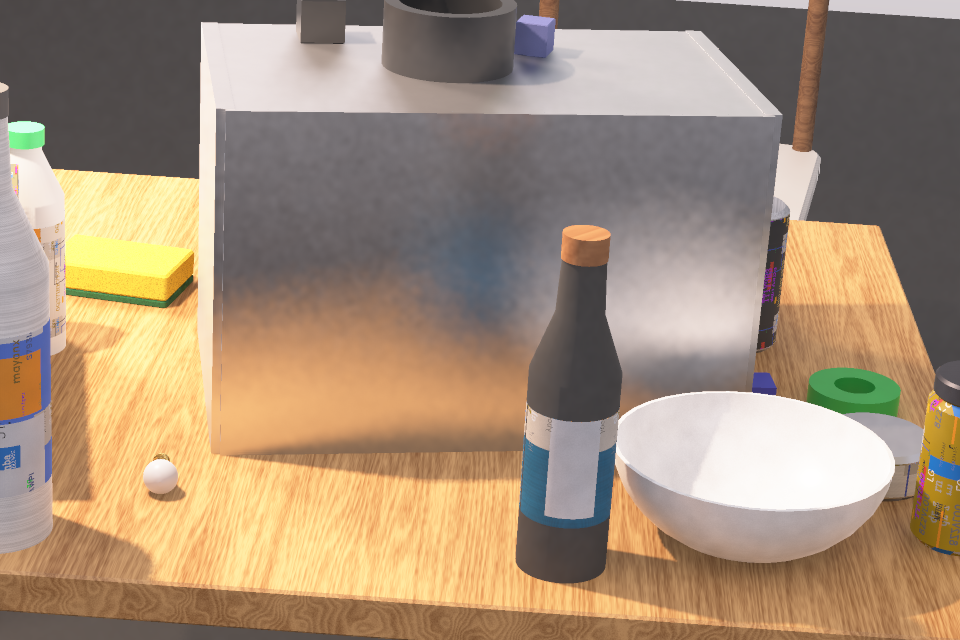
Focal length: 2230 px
Depth reading at the bottle @ 571,423? Reply in plain English.

It's about 1.41 m away.

Distance between the bottle @ 571,423 and the bulb @ 160,474 please
Reply in plain English.

Roughly 0.30 m in a straight line.

camera to the bulb @ 160,474 distance pls
Reply in plain English.

Roughly 1.52 m from the viewpoint.

Give me the depth of the point at 433,152. Reply in plain English.

Around 1.54 m.

camera to the point at 621,639 distance pls
Reply in plain English.

1.42 m.

How much distance separates the camera from the point at 235,281? Reply in plain English.

Looks like 1.55 m.

what is distance of the point at 913,481 to the camera
Reply in plain English.

Depth: 1.59 m.

So how far is the point at 433,152 from the point at 235,281? Reply in plain English.

roughly 0.16 m

